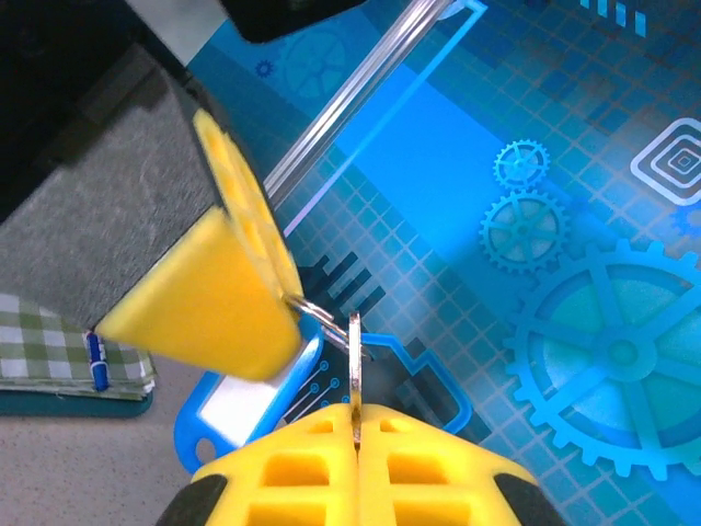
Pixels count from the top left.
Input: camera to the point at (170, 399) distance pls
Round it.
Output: ~25 in
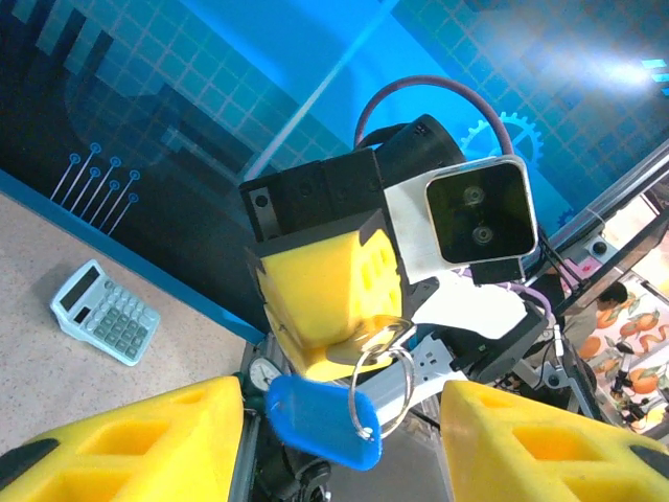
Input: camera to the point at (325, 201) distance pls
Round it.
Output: ~7 in
